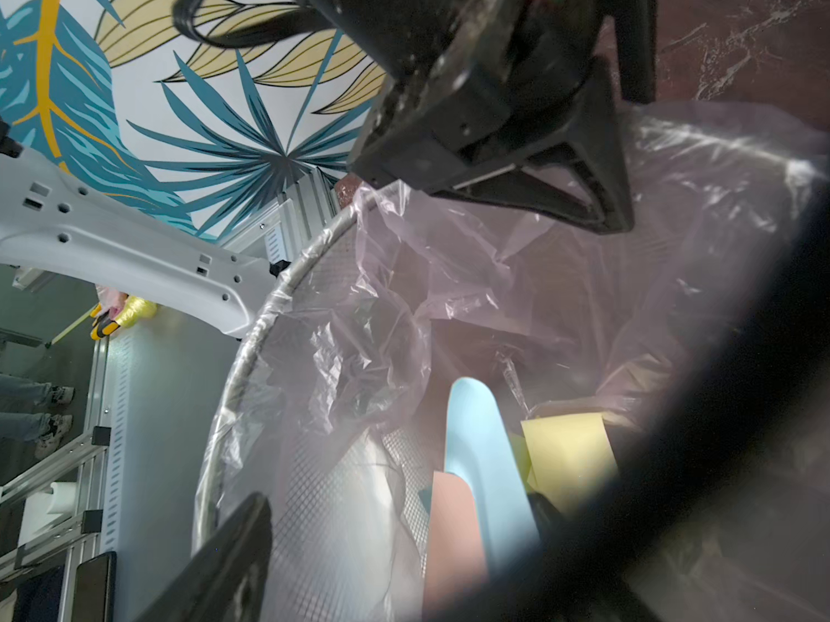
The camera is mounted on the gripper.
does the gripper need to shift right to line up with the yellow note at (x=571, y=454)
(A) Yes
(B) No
(A) Yes
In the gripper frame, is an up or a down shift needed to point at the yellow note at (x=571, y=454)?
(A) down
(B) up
(A) down
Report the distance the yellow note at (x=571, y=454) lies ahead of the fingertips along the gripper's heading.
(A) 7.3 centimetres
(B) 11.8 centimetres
(B) 11.8 centimetres
